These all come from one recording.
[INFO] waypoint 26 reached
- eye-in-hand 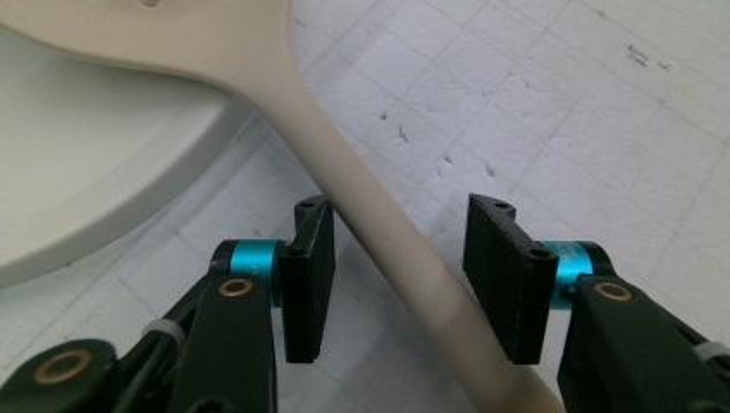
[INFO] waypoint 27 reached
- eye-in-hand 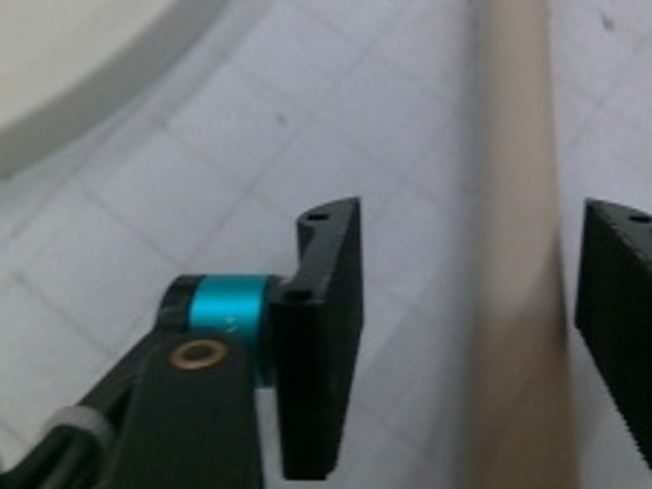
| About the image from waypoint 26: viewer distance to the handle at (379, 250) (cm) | 9.2 |
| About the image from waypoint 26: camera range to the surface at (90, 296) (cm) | 10.4 |
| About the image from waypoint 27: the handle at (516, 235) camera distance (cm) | 10.8 |
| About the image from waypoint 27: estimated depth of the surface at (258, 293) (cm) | 7.9 |
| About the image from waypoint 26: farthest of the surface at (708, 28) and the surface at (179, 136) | surface at (708, 28) |
